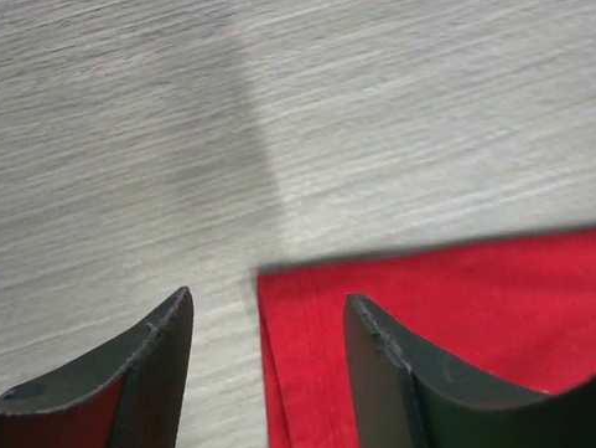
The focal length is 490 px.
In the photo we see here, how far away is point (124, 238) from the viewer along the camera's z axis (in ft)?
0.673

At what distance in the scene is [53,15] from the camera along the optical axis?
18.0 cm

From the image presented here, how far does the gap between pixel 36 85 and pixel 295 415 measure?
7.25 inches

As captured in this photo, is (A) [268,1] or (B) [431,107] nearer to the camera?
(A) [268,1]

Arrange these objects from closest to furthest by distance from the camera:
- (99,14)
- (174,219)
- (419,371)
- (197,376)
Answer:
1. (419,371)
2. (99,14)
3. (174,219)
4. (197,376)

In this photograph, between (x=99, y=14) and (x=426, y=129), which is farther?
(x=426, y=129)

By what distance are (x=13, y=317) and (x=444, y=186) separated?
7.85 inches

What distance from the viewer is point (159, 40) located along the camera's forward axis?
0.188 m

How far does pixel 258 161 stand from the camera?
206mm

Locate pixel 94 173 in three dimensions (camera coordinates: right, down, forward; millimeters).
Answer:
(-83, -21, 197)

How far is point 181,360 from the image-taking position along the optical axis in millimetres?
123

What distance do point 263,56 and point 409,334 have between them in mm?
134

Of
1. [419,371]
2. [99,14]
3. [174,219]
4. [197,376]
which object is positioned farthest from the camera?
[197,376]

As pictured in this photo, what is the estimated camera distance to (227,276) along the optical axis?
21.7 cm

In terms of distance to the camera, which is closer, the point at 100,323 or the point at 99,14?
the point at 99,14

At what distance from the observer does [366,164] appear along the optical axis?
21.4 cm

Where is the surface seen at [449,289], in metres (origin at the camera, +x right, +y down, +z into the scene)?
(0.071, 0.031, 0.231)

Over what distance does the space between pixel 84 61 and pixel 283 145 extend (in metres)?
0.084

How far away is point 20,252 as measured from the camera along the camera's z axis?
0.655ft

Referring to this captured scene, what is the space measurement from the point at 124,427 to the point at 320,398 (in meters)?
0.170

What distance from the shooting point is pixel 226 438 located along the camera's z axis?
238mm

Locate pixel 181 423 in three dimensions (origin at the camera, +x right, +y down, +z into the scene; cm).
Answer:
(-5.7, 9.7, 23.2)

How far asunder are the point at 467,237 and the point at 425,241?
21mm
